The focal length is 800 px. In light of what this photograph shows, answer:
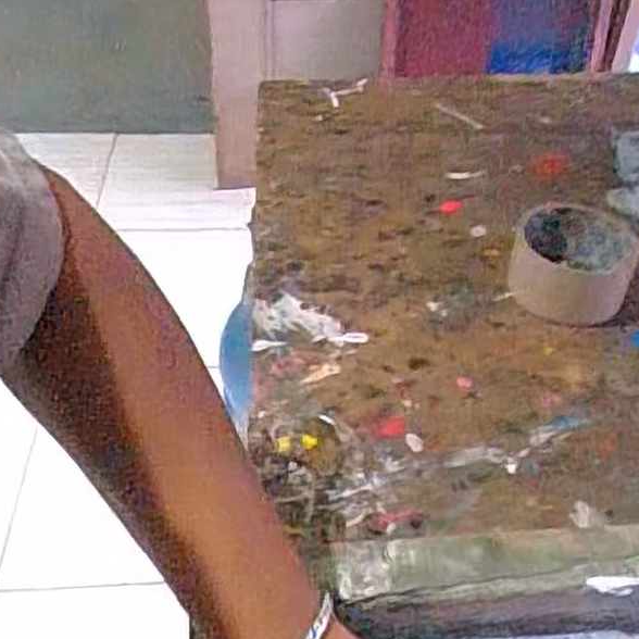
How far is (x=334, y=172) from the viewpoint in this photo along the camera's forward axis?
727 millimetres

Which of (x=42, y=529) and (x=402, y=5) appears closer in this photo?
(x=42, y=529)

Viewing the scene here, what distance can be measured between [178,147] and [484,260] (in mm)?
1394

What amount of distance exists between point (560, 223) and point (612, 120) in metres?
0.206

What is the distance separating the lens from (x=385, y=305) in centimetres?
58.5

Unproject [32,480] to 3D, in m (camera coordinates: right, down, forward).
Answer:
(-0.369, 0.207, 1.047)

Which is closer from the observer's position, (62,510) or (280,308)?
(280,308)

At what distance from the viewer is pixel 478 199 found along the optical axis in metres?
0.689

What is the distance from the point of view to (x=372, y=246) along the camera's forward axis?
637 mm

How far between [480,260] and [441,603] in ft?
1.019

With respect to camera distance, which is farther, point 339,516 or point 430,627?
point 339,516

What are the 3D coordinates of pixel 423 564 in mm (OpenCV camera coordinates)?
(49, 116, 388)

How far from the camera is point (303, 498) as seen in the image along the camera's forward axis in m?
0.468

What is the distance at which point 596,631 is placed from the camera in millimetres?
407

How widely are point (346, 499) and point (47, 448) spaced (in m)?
0.657

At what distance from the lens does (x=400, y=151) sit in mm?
743

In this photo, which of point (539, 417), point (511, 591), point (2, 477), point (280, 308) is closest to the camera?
point (511, 591)

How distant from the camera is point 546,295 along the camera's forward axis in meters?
0.587

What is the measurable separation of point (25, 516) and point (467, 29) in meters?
1.346

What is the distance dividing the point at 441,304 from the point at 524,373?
80 millimetres

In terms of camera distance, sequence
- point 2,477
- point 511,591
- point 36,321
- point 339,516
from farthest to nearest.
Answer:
point 2,477
point 339,516
point 511,591
point 36,321

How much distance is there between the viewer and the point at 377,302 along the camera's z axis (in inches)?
23.12

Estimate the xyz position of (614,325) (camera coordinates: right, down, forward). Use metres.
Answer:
(0.210, 0.004, 0.572)
